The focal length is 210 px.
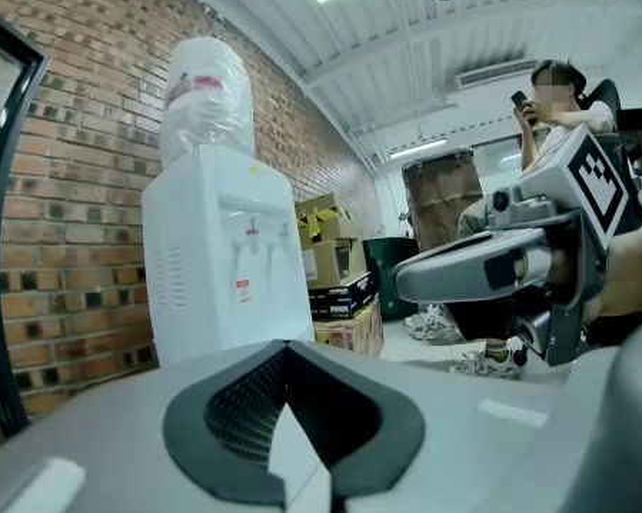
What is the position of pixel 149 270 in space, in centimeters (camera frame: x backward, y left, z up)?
(-40.3, 38.9, -4.2)

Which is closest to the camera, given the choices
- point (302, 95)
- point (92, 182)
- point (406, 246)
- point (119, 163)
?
point (92, 182)

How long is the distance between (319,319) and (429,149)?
504.5 cm

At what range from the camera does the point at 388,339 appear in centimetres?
140.8

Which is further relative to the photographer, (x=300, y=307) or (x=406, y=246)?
(x=406, y=246)

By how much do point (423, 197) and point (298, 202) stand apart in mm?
821

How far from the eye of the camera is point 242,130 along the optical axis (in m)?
0.458

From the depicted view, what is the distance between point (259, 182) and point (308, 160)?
59.45 inches

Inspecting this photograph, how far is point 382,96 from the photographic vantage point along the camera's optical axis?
295.2 cm

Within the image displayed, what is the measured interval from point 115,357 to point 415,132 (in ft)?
17.623

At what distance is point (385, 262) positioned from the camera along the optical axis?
1655mm

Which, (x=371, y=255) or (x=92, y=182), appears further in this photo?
(x=371, y=255)

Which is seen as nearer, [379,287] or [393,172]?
[379,287]

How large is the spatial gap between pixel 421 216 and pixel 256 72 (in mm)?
1559

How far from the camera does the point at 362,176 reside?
3953 mm

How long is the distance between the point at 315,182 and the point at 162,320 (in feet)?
5.582

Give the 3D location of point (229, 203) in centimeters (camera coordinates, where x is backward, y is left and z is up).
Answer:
(-36.2, 16.6, 9.6)

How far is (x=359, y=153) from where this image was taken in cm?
405.1

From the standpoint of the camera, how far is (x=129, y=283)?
1.552 feet

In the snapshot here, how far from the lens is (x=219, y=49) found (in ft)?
1.350

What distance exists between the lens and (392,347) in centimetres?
126.8

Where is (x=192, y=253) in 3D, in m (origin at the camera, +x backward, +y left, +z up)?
(-0.323, 0.215, 0.002)

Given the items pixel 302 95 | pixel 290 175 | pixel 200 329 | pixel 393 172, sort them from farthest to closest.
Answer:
pixel 393 172 > pixel 302 95 > pixel 290 175 > pixel 200 329
